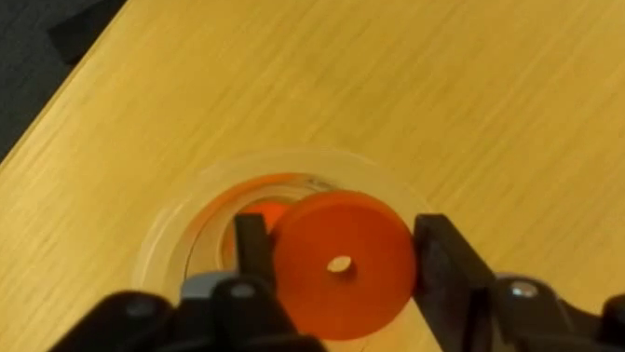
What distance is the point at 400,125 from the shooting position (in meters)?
0.306

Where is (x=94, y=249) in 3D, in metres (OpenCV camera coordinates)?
(-0.097, 0.033, 0.296)

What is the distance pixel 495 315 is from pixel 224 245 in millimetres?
174

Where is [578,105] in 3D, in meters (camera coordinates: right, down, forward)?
(0.113, -0.030, 0.312)

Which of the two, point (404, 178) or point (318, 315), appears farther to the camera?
point (404, 178)

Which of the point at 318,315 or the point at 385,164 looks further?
the point at 385,164

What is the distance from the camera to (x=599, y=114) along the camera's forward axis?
31.3cm

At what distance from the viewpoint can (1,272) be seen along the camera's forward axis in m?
0.293

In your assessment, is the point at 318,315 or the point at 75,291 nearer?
the point at 318,315

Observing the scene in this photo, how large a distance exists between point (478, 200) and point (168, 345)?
0.219 m

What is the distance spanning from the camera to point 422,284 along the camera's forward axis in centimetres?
16.8

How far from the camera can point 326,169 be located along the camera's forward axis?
0.302 metres

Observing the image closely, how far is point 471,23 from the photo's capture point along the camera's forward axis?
0.307 metres

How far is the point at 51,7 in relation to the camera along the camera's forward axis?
127.4cm

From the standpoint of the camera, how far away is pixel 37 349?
11.65 inches

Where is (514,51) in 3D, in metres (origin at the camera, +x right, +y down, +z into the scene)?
(0.086, -0.054, 0.309)

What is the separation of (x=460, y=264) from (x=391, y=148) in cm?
16.4

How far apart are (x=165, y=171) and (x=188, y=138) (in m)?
0.018

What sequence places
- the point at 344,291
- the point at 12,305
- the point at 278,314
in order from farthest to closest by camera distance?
the point at 12,305 → the point at 344,291 → the point at 278,314

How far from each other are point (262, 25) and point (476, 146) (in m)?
0.107

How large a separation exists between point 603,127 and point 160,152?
192 millimetres

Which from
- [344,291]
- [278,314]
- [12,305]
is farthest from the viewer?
[12,305]

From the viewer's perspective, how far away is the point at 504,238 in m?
0.312
